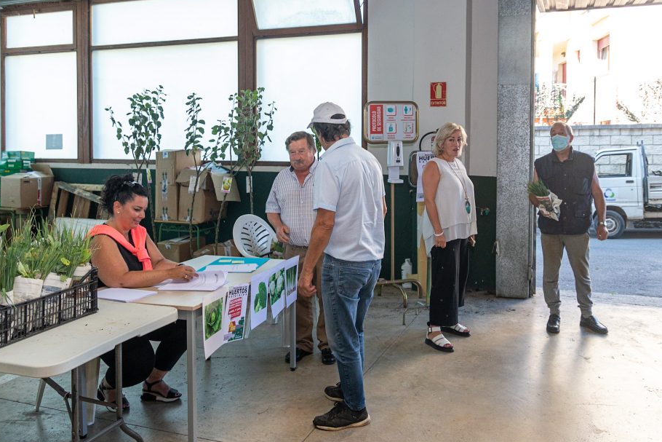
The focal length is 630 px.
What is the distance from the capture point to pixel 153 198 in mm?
7034

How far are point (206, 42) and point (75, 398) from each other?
514 centimetres

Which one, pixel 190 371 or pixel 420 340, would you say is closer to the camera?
pixel 190 371

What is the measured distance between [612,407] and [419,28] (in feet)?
12.2

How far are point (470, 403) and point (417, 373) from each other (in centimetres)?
49

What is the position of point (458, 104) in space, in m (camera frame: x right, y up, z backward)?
(1.15, 1.05, -5.66)

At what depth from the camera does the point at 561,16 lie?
1888cm

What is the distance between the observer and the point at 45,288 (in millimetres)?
2251

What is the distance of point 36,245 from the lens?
2321 millimetres

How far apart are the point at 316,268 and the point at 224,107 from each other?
11.8ft

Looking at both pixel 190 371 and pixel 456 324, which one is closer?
pixel 190 371

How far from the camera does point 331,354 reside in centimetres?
396

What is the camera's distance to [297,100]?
6.68 meters

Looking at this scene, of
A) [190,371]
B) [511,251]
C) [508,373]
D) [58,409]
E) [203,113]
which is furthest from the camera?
[203,113]

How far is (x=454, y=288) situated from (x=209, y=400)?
1778 mm

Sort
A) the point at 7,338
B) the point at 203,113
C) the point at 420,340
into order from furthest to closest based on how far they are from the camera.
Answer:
the point at 203,113
the point at 420,340
the point at 7,338

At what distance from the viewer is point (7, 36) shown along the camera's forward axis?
7849mm

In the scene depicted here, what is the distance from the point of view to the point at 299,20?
6.57 metres

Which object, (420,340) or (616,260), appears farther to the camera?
(616,260)

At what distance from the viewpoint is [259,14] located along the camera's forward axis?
6.68 meters

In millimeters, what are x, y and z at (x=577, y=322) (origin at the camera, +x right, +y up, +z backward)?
(1921, -795, -4937)

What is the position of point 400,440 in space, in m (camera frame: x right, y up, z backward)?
(0.32, -1.02, -2.91)

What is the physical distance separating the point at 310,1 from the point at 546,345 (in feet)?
13.7
